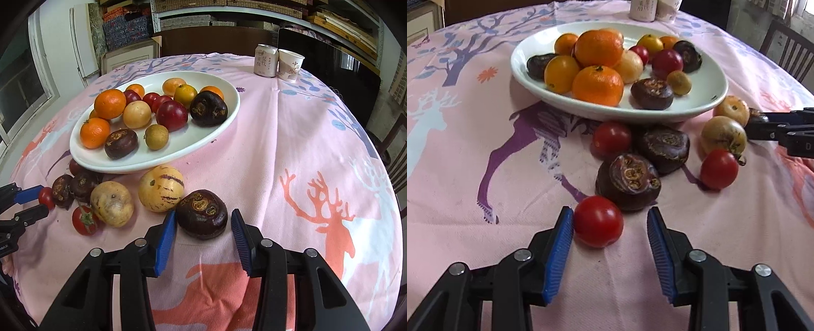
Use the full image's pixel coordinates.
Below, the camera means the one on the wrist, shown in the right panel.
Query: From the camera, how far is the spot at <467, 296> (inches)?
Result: 2.2 inches
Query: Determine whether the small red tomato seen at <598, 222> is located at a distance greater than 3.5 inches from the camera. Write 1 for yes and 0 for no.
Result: 1
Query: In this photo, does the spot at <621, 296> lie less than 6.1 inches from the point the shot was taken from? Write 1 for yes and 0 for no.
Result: 1
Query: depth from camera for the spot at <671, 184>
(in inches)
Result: 6.5 inches
